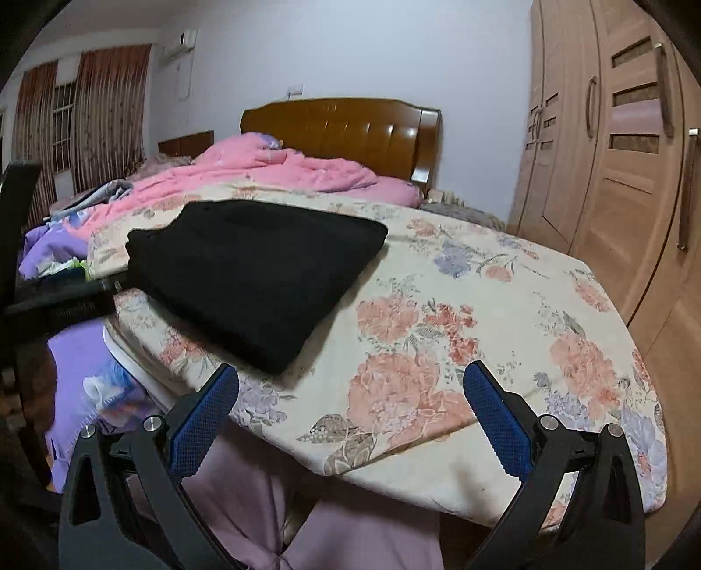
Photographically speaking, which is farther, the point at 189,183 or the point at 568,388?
the point at 189,183

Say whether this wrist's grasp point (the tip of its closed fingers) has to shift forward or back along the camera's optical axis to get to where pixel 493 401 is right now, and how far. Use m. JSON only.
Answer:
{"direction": "back", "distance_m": 0.046}

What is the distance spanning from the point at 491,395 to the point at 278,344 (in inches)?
5.94

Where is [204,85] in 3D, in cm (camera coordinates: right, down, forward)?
(-175.6, -245.3, 215.9)

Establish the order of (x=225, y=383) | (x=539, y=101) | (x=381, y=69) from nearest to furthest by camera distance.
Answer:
(x=225, y=383), (x=539, y=101), (x=381, y=69)

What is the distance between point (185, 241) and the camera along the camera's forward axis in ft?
0.89

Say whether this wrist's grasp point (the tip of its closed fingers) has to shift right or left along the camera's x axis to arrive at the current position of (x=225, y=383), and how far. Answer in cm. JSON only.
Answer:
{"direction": "left", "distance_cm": 5.2}

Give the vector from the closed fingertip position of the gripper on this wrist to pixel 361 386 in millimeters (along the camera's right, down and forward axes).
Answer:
(6, 40, 79)

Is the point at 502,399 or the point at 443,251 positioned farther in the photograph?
the point at 443,251

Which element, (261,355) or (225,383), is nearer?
(225,383)

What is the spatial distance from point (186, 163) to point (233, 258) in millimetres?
3165

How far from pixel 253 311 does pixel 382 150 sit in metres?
1.80

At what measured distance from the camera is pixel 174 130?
2.67m

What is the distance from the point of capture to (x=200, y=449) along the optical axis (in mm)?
69

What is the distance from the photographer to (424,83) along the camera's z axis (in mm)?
1448

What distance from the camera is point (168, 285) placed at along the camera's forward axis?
0.22 m

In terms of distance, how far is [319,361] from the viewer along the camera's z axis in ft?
0.74

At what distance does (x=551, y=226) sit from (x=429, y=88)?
137.3cm

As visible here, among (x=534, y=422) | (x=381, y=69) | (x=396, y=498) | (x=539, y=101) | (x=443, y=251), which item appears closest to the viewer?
(x=534, y=422)

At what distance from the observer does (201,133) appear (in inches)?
97.30

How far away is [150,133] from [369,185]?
4213mm

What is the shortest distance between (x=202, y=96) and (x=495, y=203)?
335.2 centimetres

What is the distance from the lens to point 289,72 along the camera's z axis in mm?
1773

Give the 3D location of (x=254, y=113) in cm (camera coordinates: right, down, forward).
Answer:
(-92.0, -166.8, 203.0)

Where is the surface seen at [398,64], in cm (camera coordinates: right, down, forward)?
(33.6, -165.5, 143.8)

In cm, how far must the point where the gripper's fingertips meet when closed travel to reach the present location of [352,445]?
7.6

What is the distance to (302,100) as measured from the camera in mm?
1828
